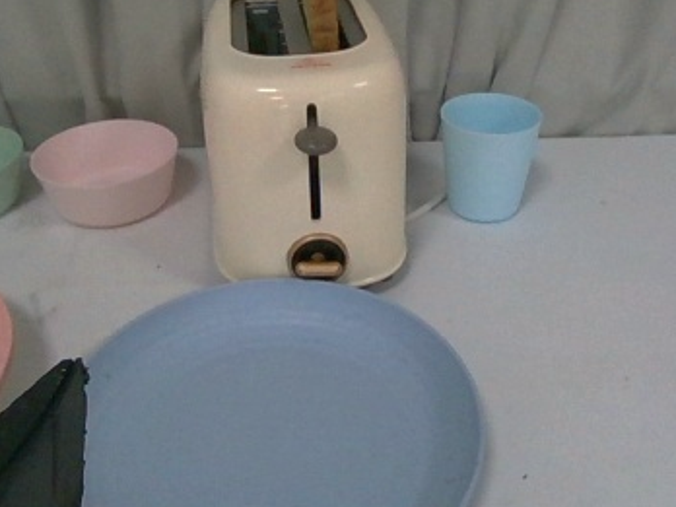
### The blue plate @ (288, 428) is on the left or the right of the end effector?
It's left for the blue plate @ (288, 428).

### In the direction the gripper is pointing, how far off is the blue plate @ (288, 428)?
229 mm in the pointing direction.

